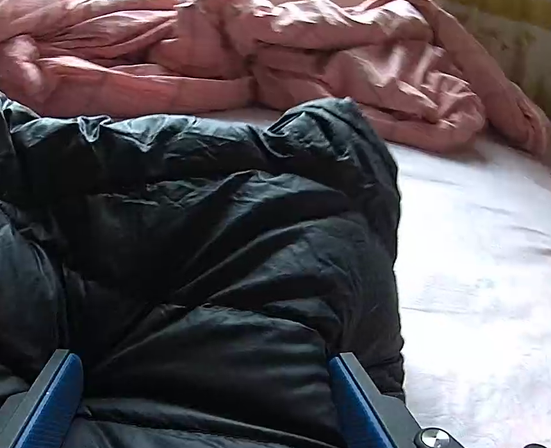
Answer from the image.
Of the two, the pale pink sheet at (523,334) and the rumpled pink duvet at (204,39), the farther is the rumpled pink duvet.
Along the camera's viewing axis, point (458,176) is 54.9 cm out.
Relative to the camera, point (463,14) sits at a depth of 97.0 cm.
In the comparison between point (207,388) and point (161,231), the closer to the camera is point (207,388).
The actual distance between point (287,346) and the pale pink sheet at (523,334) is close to 26.2 cm.
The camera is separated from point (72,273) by 11.9 cm.
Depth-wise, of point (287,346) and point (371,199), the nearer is point (287,346).
